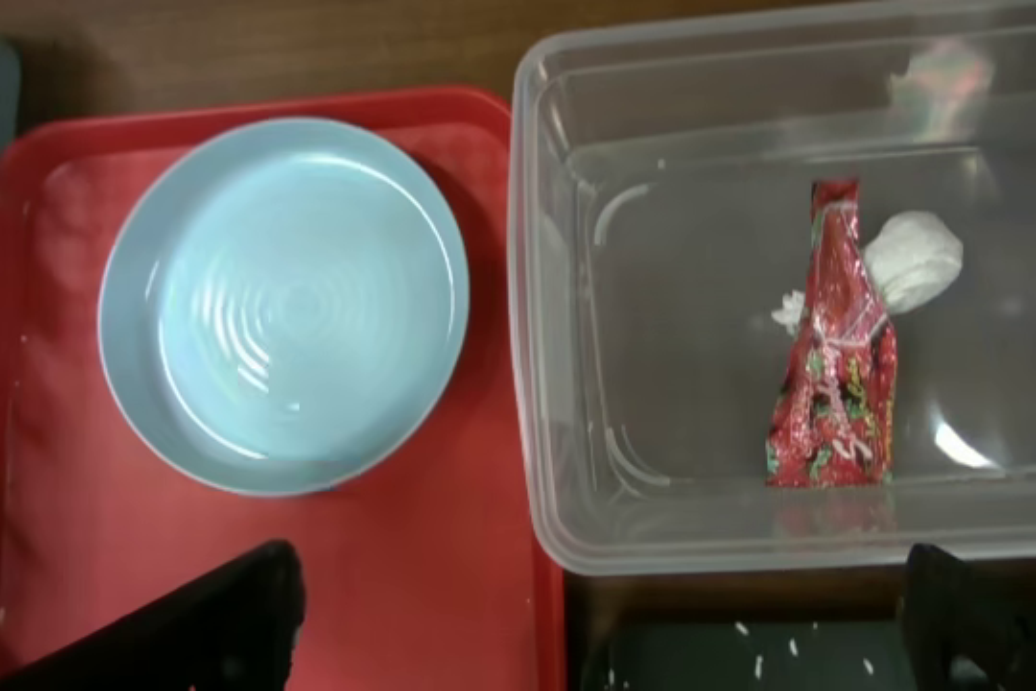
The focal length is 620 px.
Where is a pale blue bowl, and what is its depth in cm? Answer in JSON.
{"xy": [284, 300], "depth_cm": 31.6}
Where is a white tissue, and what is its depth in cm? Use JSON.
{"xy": [916, 252], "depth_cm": 26.8}
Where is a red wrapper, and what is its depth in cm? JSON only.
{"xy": [829, 434], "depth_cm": 27.1}
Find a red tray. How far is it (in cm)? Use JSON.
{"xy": [434, 578], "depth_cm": 29.3}
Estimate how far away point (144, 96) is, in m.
0.341
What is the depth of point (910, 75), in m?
0.258
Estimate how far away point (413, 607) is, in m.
0.292
